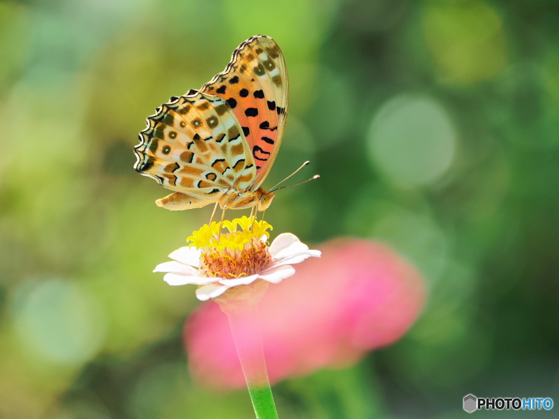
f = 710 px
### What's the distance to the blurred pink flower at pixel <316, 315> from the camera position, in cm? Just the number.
18.4

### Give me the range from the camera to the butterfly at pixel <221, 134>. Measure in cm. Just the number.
17.1

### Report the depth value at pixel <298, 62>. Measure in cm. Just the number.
25.6

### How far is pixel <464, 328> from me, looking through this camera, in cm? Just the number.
23.7

